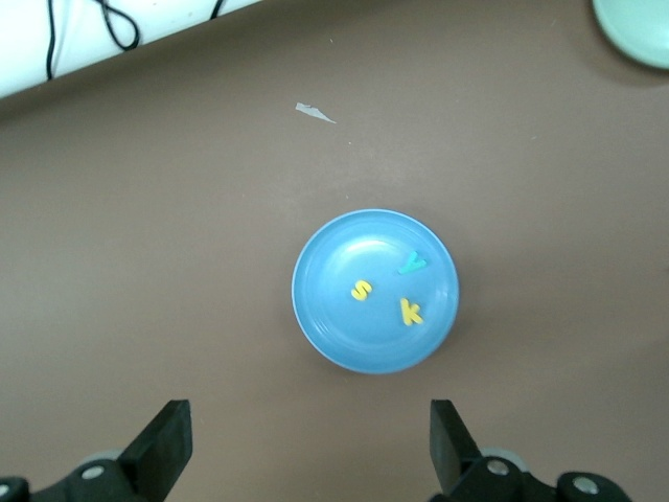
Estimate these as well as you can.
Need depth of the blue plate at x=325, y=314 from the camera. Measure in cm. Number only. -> 50
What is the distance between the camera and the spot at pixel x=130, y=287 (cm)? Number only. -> 54
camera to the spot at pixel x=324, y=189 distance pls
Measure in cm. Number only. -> 50
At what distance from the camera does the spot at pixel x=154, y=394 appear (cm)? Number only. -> 55
